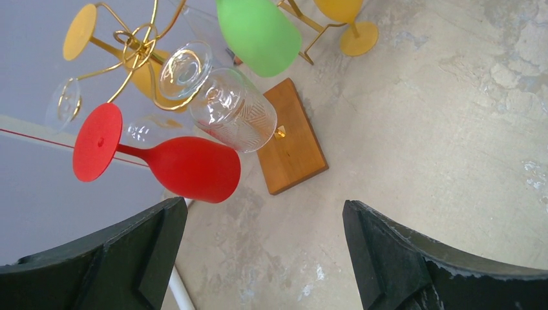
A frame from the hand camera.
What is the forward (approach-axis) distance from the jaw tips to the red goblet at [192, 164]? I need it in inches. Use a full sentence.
The along-axis distance from the fingertips to the red goblet at [192, 164] works out to 4.9 inches.
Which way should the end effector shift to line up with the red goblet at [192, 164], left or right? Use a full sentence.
To line up with the red goblet at [192, 164], the gripper must shift left.
